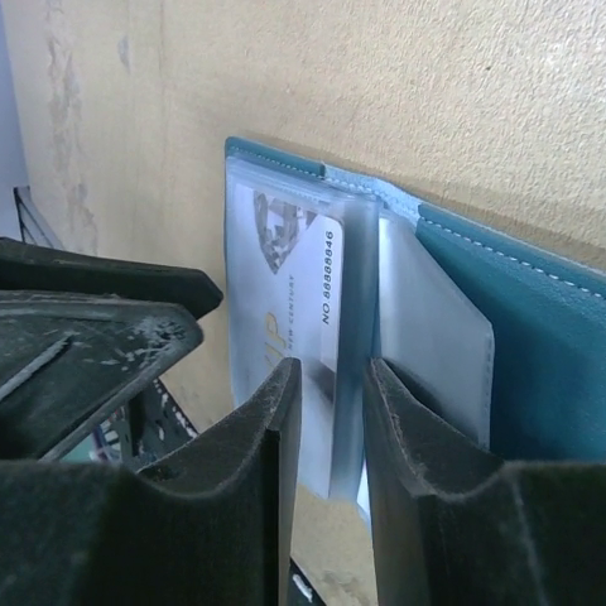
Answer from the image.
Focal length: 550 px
I want to know the distance between the gripper fingertips and the holder @ (549, 328). Measure in cm.
approx. 6.4 cm
